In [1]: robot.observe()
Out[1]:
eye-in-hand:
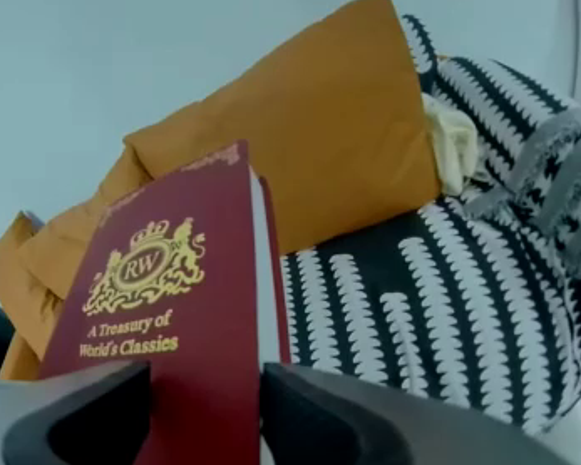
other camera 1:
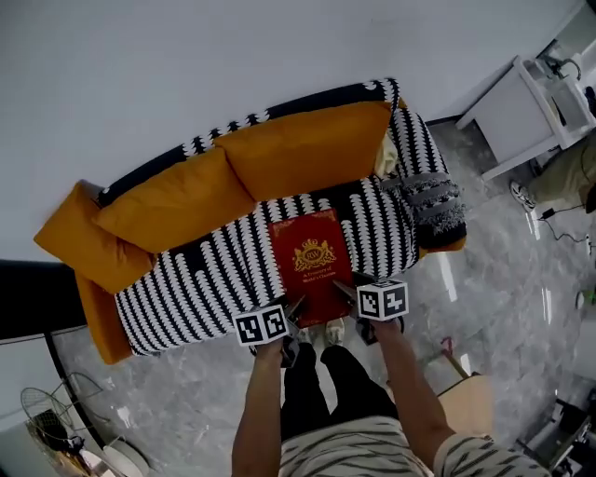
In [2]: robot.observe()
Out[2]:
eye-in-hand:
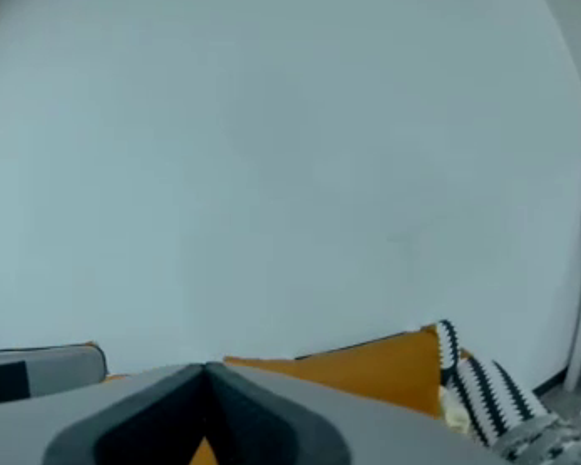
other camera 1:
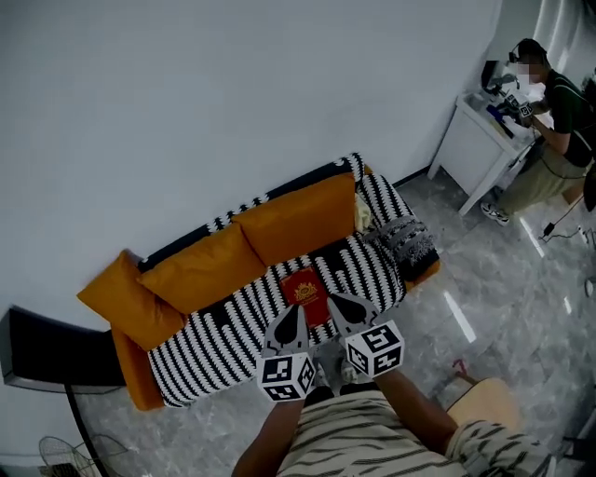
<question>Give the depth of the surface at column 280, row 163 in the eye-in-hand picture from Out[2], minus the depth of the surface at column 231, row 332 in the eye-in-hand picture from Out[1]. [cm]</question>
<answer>55.5</answer>
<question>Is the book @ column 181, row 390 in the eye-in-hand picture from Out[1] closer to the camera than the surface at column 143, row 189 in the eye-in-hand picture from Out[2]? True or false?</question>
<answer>True.</answer>
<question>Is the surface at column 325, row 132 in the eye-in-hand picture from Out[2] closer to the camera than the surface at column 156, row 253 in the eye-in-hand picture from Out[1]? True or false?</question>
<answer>False.</answer>
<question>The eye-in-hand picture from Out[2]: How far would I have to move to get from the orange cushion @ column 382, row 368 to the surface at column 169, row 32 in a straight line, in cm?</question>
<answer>106.4</answer>
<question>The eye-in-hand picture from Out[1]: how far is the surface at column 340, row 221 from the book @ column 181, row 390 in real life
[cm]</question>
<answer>43.3</answer>
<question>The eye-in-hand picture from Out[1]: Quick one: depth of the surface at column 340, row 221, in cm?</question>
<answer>48.9</answer>
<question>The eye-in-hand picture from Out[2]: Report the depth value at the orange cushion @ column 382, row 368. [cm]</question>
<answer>53.6</answer>
